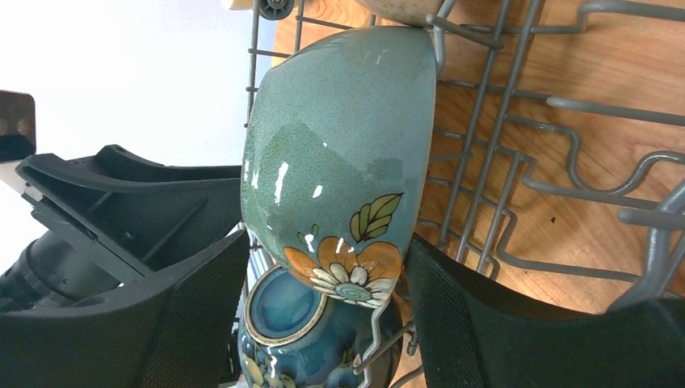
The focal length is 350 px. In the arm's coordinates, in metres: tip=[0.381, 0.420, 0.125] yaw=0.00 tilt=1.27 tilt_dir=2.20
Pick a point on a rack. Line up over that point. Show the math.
Rack: at (655, 209)
Spot straight below the gripper: (325, 237)
Offset right in the picture ≈ 0.077 m
Offset up in the picture ≈ 0.013 m
Picture right, in the arm's axes = (cos(yaw), sin(yaw)) = (cos(0.00), sin(0.00)) = (1.000, 0.000)
Picture up, in the arm's axes = (-sin(yaw), cos(yaw)) = (0.000, 1.000)
Move = offset right × picture right + offset up × picture up = 0.077 × (1.000, 0.000) + 0.013 × (0.000, 1.000) = (0.077, 0.013) m
New position = tip + move = (0.381, 0.420) + (0.077, 0.013) = (0.458, 0.433) m
Distance to move = √(0.077² + 0.013²) = 0.078 m
Lined up to begin with (within 0.02 m)? 0.078 ≥ 0.02, so no
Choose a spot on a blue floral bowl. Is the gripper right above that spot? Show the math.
Blue floral bowl: at (305, 335)
Spot straight below the gripper: (325, 237)
Offset right in the picture ≈ -0.056 m
Offset up in the picture ≈ -0.065 m
Picture right, in the arm's axes = (cos(yaw), sin(yaw)) = (cos(0.00), sin(0.00)) = (1.000, 0.000)
Picture up, in the arm's axes = (-sin(yaw), cos(yaw)) = (0.000, 1.000)
Move = offset right × picture right + offset up × picture up = -0.056 × (1.000, 0.000) + (-0.065) × (0.000, 1.000) = (-0.056, -0.065) m
New position = tip + move = (0.381, 0.420) + (-0.056, -0.065) = (0.325, 0.355) m
Distance to move = √((-0.056)² + (-0.065)²) = 0.086 m
Lined up (within 0.02 m)? 0.086 ≥ 0.02, so no
